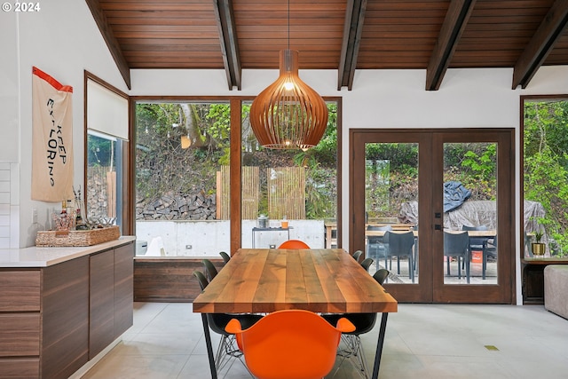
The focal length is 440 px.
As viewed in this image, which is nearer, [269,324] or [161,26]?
[269,324]

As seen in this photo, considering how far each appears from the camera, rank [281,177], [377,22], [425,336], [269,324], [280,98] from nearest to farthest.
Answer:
[269,324] → [280,98] → [425,336] → [377,22] → [281,177]

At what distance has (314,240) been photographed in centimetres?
586

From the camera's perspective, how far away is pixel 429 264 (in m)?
5.52

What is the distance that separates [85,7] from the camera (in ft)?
14.5

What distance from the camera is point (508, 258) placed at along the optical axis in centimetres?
550

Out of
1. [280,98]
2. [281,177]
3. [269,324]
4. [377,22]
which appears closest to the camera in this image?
[269,324]

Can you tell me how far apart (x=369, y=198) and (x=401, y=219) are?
1.60 ft

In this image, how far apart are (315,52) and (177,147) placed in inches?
84.7

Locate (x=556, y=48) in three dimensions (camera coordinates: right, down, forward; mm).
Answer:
(3210, -1665, 5215)

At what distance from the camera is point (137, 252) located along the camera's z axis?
224 inches

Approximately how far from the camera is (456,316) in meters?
4.93

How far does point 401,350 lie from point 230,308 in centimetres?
217

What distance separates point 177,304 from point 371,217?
2639mm

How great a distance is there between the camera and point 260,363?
2105 millimetres

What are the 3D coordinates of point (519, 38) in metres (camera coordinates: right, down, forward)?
(2.72, -1.74, 5.11)

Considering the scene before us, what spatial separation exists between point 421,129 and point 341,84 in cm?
115

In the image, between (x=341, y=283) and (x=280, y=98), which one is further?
(x=280, y=98)

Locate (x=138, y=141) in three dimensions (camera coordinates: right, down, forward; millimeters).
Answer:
(-1878, -620, 5719)

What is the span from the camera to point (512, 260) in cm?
549

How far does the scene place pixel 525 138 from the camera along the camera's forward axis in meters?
5.68

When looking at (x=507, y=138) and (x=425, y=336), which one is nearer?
(x=425, y=336)

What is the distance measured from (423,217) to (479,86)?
1783 mm
